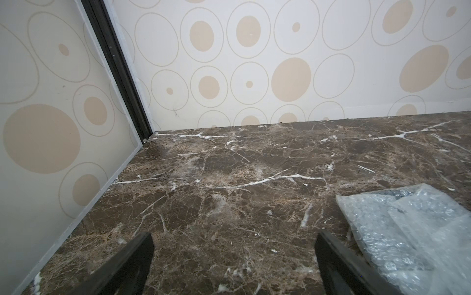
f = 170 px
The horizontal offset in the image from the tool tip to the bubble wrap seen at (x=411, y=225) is 19.5cm right.
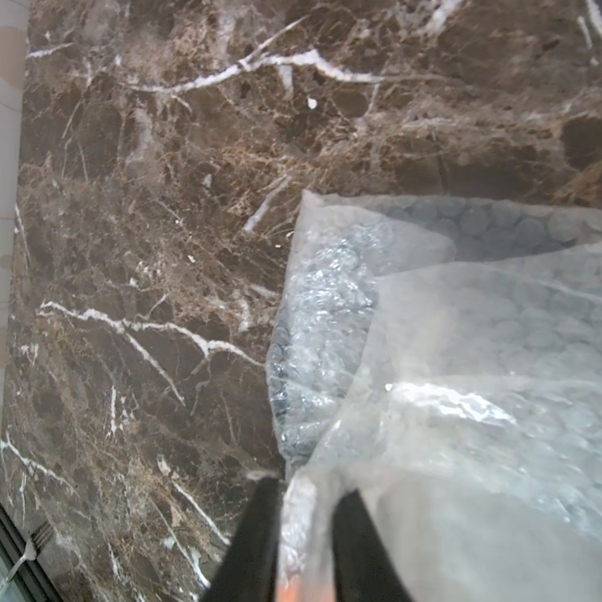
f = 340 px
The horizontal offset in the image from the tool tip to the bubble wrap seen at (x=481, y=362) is 6.3cm right.
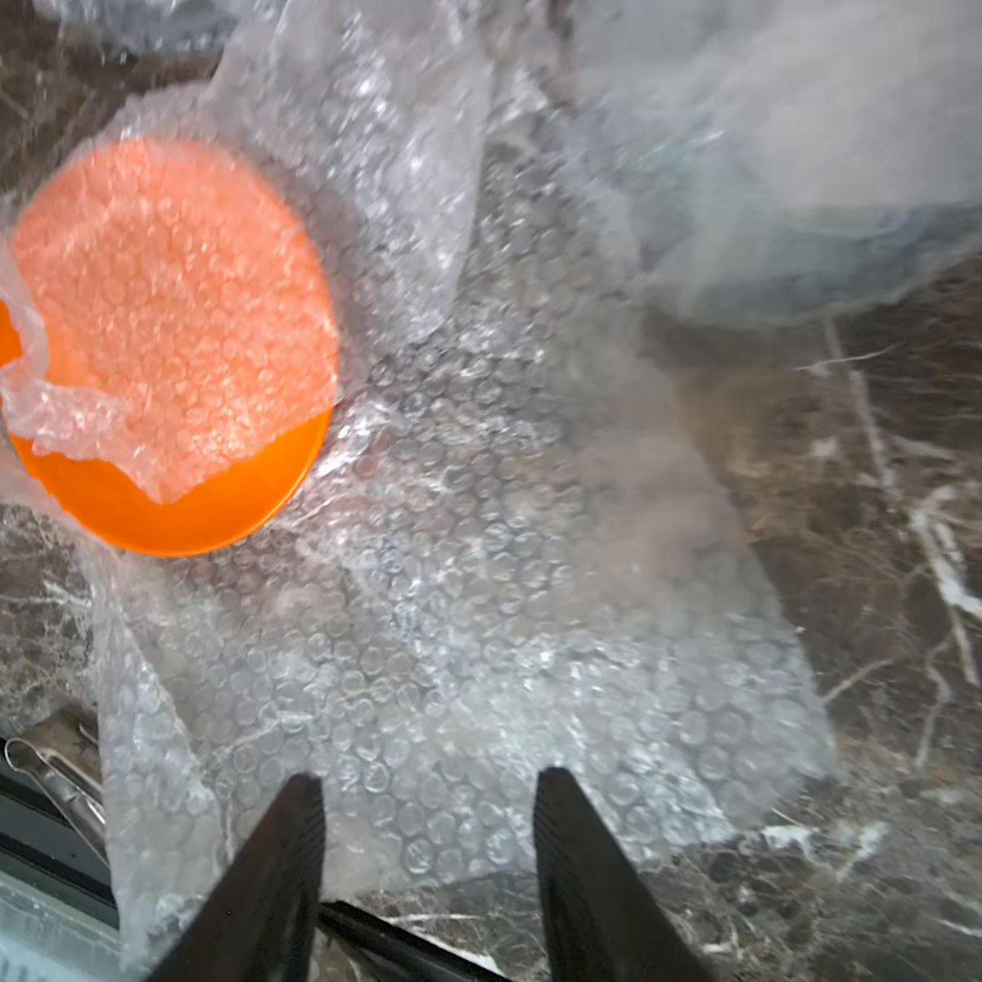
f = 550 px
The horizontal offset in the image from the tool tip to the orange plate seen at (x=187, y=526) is 10.1cm left.
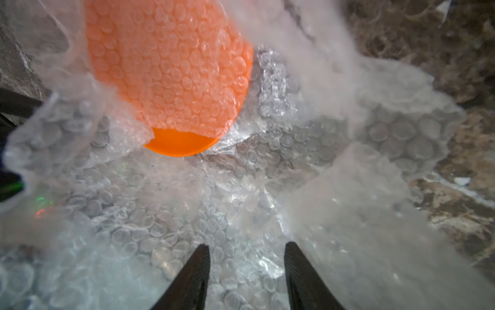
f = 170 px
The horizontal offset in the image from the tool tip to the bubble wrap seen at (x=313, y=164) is 5.1cm right.
